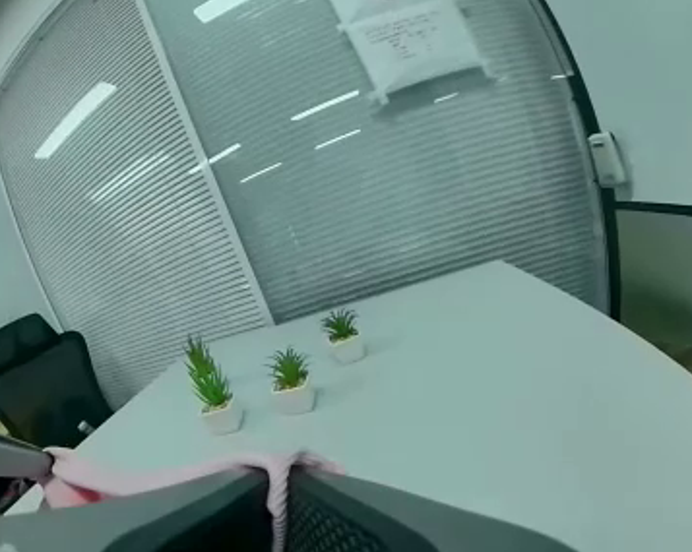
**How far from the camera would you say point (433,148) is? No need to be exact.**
Roughly 0.80 meters from the viewpoint.

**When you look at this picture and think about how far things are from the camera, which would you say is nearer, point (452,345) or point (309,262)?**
Point (452,345), by the look of it.

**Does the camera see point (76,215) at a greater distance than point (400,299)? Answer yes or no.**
yes

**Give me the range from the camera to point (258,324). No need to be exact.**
Roughly 0.93 meters from the viewpoint.

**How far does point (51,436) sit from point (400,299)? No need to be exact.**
Approximately 1.43 meters.

